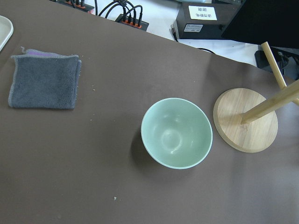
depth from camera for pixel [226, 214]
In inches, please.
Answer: Depth: 16.2 in.
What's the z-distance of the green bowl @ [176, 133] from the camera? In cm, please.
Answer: It's roughly 44.1 cm from the lens.
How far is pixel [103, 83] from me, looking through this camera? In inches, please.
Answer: 18.5 in from the camera.
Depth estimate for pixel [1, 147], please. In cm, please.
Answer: The camera is 39.4 cm from pixel [1, 147].
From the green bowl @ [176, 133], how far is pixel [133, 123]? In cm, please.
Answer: That's roughly 9.1 cm.
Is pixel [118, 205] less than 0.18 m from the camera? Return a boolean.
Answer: false
